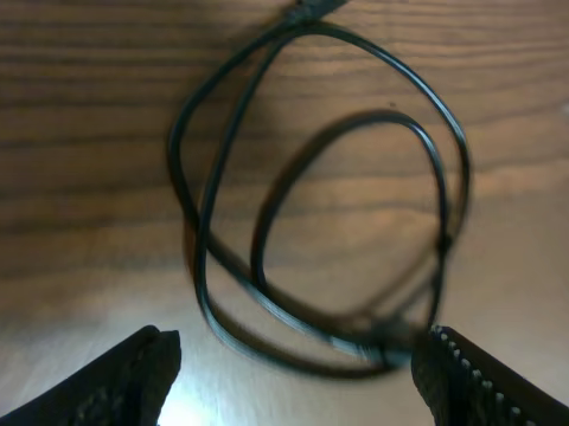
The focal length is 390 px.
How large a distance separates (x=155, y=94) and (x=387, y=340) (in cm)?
14.4

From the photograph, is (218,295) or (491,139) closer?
(218,295)

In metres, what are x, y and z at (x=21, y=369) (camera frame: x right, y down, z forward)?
(-0.082, 0.049, 0.122)

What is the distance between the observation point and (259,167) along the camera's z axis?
5.99 inches

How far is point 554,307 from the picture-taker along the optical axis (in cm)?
22.9

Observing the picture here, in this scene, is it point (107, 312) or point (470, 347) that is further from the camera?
point (107, 312)

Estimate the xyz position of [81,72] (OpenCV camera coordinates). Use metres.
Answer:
(-0.066, -0.046, 0.127)

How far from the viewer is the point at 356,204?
0.170m

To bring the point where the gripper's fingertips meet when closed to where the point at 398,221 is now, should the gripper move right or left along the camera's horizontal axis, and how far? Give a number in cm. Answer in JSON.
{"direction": "right", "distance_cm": 5.1}

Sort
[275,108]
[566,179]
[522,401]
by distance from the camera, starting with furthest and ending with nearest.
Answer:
[566,179] > [275,108] > [522,401]

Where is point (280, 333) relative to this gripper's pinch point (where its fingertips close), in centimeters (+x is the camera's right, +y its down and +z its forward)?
(-0.4, 1.5, 6.1)

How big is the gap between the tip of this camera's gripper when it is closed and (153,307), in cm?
6.4

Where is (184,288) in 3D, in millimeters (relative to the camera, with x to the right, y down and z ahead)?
(-36, 27, 141)

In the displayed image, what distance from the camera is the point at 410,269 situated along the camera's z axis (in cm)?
18.3

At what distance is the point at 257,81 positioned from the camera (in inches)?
5.96

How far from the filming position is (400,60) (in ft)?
0.579

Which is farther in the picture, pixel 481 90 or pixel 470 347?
pixel 481 90

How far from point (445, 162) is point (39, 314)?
182mm

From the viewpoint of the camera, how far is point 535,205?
0.724 ft

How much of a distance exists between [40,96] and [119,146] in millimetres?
27

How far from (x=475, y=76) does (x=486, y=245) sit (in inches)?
3.57

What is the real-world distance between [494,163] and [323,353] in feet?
0.453

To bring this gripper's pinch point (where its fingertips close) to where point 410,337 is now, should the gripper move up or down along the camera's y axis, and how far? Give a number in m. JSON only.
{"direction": "down", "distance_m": 0.027}

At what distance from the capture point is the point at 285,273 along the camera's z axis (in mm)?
157

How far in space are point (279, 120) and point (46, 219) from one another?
0.089 m

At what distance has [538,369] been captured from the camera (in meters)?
0.224

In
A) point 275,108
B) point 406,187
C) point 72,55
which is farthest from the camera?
point 406,187
